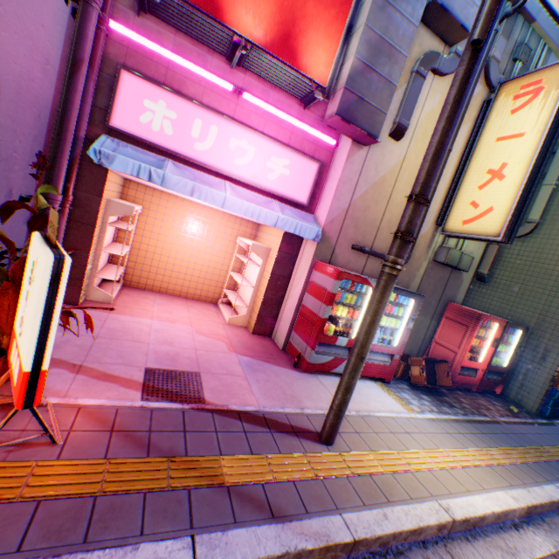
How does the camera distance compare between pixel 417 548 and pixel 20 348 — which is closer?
pixel 20 348

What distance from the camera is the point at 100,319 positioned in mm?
4863

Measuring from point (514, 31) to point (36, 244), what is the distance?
32.1ft

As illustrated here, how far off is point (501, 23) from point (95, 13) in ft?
25.2

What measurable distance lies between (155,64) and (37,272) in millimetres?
4238

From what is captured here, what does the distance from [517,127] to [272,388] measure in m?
6.84

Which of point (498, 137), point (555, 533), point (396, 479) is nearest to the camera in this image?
point (396, 479)

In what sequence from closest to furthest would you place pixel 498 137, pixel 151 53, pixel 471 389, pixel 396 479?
pixel 396 479 < pixel 151 53 < pixel 498 137 < pixel 471 389

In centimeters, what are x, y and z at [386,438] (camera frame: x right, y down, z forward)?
(157, 232, 409)

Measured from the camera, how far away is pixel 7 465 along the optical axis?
2.12m

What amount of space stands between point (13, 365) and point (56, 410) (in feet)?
2.35

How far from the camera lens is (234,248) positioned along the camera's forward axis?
7.73 m

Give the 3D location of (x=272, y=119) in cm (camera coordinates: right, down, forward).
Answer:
(-13, -309, 539)

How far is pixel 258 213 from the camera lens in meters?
5.09

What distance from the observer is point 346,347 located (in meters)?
5.62

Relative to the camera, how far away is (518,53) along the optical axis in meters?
6.29

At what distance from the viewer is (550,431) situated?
650cm

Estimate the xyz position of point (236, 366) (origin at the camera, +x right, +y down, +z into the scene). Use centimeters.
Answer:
(-74, 148, 476)

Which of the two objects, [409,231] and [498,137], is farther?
[498,137]

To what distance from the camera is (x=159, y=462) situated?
2.55 metres

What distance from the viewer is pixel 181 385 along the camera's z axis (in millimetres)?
3766

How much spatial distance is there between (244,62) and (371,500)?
6.50 m

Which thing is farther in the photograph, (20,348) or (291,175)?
(291,175)
